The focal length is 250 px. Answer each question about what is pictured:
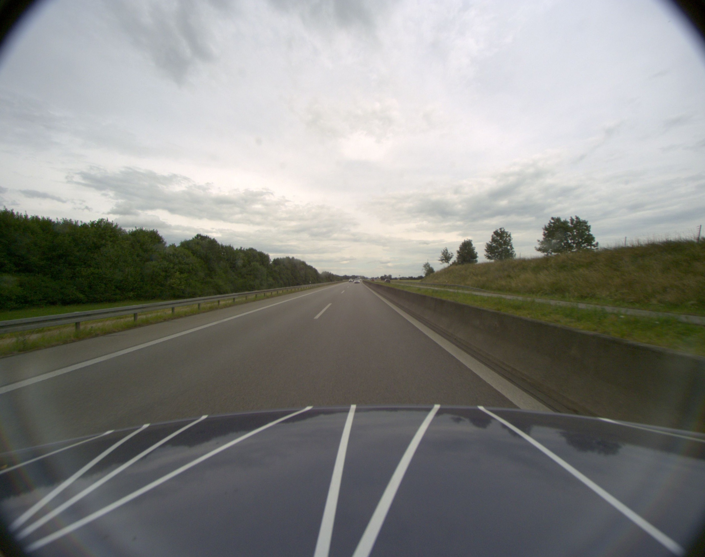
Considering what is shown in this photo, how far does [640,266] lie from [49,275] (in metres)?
72.6

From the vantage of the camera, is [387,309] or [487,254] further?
[487,254]

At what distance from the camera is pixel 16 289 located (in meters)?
31.0

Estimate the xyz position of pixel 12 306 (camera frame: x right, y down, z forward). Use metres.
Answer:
(-41.32, 3.07, 30.00)

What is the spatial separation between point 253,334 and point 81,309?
42.0 m

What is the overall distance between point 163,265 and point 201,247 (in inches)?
724

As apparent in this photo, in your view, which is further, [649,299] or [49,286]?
[49,286]

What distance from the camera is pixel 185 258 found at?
53.0 metres

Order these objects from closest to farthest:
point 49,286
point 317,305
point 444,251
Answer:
point 317,305 < point 49,286 < point 444,251

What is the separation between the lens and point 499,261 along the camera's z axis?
45650mm

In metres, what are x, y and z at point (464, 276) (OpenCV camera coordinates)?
(22.46, -1.00, 50.32)

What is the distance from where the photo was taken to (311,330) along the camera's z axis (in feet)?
26.7

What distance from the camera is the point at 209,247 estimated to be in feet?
229

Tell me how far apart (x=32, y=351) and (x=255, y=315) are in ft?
21.8

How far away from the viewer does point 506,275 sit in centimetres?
3584

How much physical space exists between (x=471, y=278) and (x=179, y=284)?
56686 mm

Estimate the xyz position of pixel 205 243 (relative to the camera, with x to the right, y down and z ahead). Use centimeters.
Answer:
(-4316, -1095, 7202)

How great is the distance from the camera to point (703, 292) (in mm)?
14469

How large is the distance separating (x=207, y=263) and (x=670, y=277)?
3193 inches

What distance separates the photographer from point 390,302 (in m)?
15.6

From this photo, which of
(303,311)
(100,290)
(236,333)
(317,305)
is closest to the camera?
(236,333)

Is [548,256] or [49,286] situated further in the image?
[49,286]

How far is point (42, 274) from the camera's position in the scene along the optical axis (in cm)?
4056
